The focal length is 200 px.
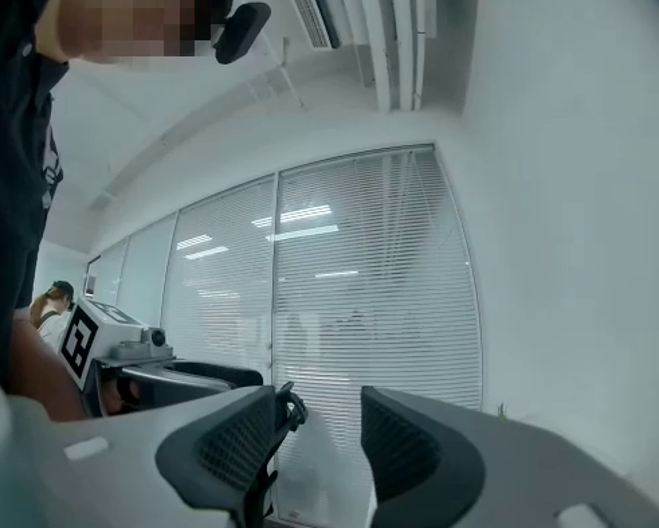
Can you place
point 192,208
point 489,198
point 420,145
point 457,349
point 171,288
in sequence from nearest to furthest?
point 457,349, point 489,198, point 420,145, point 171,288, point 192,208

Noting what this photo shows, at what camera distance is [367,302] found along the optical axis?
40.82 inches

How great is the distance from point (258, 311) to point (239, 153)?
146.4cm

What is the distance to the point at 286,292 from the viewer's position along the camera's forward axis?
115.8 centimetres

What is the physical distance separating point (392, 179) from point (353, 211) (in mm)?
333

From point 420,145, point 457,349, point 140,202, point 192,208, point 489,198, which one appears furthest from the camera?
point 140,202

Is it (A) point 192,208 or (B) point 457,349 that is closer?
(B) point 457,349

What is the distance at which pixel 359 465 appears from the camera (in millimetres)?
768

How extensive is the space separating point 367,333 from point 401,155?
116.1cm

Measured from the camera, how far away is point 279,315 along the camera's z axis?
3.691ft

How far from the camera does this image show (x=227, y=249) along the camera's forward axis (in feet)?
4.494

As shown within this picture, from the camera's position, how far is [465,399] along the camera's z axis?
76.9 centimetres

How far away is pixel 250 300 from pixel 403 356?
0.939 m

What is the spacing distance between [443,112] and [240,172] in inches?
67.36

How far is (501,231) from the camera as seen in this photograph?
971 mm

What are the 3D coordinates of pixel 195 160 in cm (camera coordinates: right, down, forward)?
(-146.0, -118.7, 188.4)

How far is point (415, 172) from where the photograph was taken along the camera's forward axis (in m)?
1.209

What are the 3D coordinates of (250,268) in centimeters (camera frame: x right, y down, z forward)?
(-51.7, 2.1, 126.7)

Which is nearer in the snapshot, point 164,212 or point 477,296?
point 477,296

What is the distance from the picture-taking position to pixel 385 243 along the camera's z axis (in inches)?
43.73

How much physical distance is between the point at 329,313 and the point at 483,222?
1.017 metres

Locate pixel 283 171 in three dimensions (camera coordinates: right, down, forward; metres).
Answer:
(-0.334, -0.702, 1.449)

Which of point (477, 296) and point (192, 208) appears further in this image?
point (192, 208)
